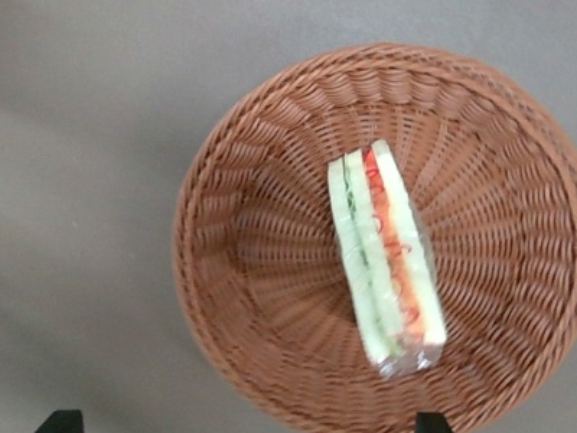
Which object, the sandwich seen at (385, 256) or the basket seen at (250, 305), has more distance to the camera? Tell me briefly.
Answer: The more distant is the basket.
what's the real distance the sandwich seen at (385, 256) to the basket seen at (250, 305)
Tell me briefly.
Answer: About 0.147 meters, straight-line.
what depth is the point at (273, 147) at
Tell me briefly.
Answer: 0.423 meters from the camera.
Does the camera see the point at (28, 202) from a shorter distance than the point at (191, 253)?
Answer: Nope.
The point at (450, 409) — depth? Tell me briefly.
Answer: Depth: 0.417 meters.
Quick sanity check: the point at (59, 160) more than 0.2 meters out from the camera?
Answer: Yep.
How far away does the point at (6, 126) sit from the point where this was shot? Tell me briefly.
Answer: It's about 0.453 meters away.
